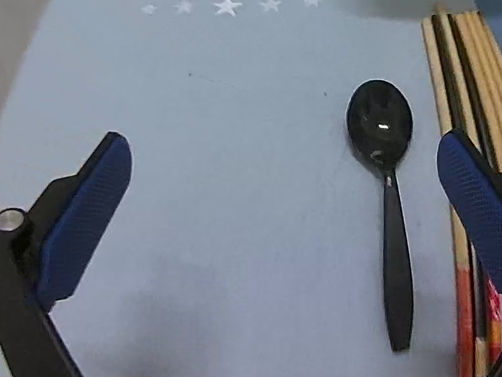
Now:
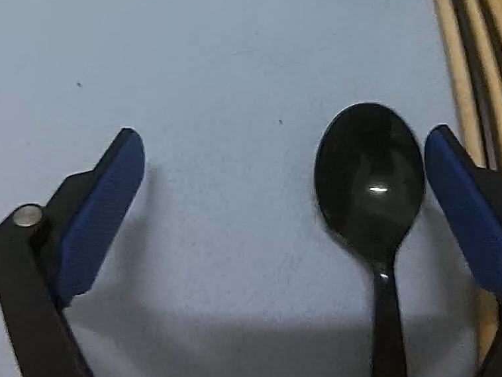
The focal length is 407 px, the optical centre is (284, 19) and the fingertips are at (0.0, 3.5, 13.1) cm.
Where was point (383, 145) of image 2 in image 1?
[386, 100]
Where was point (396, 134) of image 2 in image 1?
[395, 96]
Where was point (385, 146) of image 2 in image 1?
[387, 101]
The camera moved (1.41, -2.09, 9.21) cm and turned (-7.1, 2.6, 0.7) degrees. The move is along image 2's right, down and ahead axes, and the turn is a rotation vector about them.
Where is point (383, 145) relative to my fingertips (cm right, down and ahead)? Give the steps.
In image 1: (386, 100)
Lens distortion: small
With the camera's turn undone = (386, 100) rotated by (7.1, -2.6, -0.7) degrees = (366, 47)
Parallax in y = 47 - 145 = -98 px
Pixels from centre = 47 - 19 = 28 px
Depth = (focal length * move down - pixels from centre * move ahead) / parallax = (407 * (-2.09) - 28 * 9.21) / (-98) = (-850.63 - 257.88) / (-98) = -1108.51 / (-98) = 11.3 cm
Right of the camera: about 2.9 cm
Down from the camera: about 3.7 cm
From the fingertips = (right, down, depth) - fingertips = (2.9, 3.7, 11.3) - (0.0, 3.5, 13.1) = (2.9, 0.2, -1.8) cm
Is that point where the fingertips would close? maybe
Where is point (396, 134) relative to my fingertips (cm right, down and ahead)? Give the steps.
In image 1: (395, 96)
Lens distortion: small
With the camera's turn undone = (395, 96) rotated by (7.1, -2.6, -0.7) degrees = (374, 43)
Parallax in y = 43 - 134 = -91 px
Pixels from centre = 43 - 19 = 24 px
Depth = (focal length * move down - pixels from centre * move ahead) / parallax = (407 * (-2.09) - 24 * 9.21) / (-91) = (-850.63 - 221.04) / (-91) = -1071.67 / (-91) = 11.8 cm
Right of the camera: about 3.4 cm
Down from the camera: about 3.5 cm
From the fingertips = (right, down, depth) - fingertips = (3.4, 3.5, 11.8) - (0.0, 3.5, 13.1) = (3.4, 0.0, -1.3) cm
Is that point where the fingertips would close? maybe
